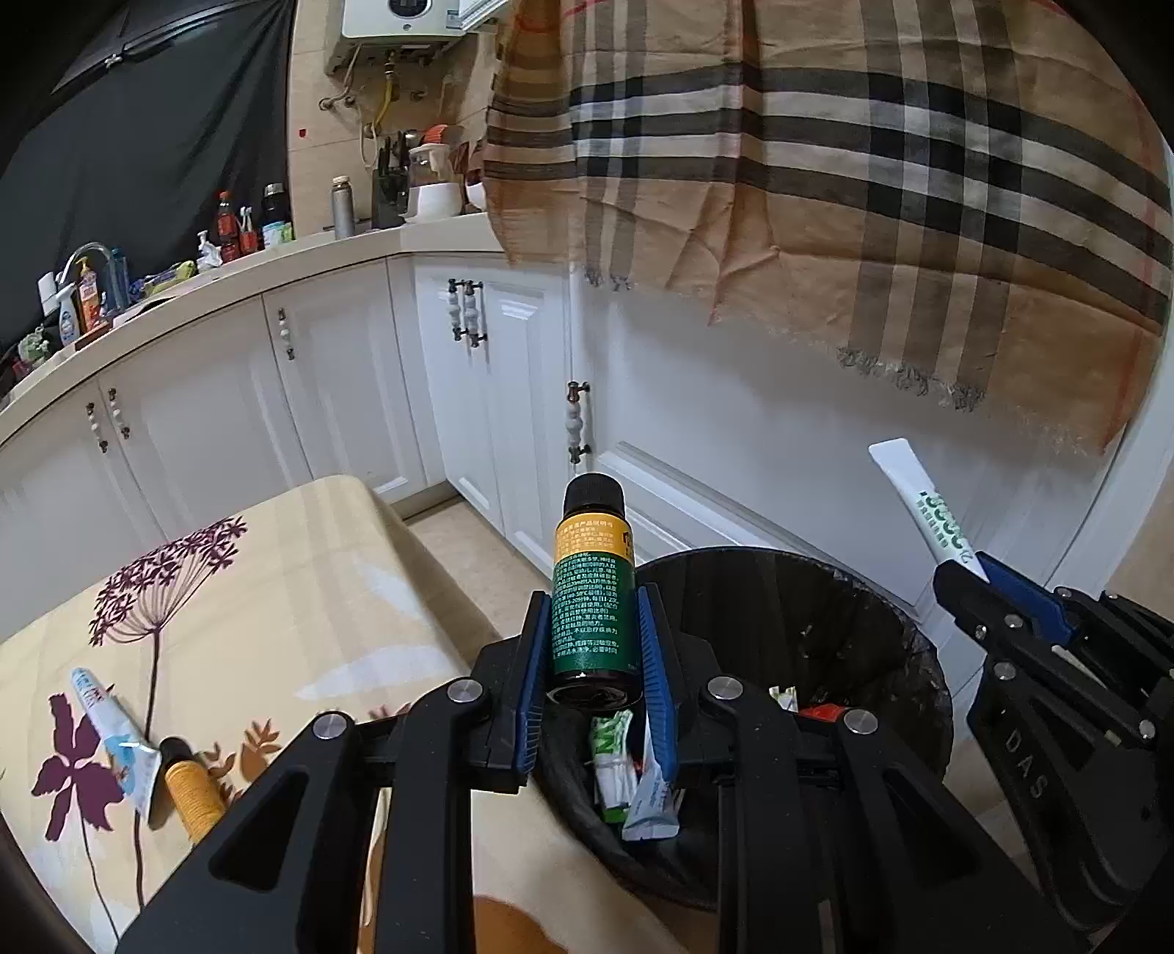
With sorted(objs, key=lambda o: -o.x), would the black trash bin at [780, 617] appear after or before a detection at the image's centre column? Before.
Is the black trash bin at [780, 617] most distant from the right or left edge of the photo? Left.
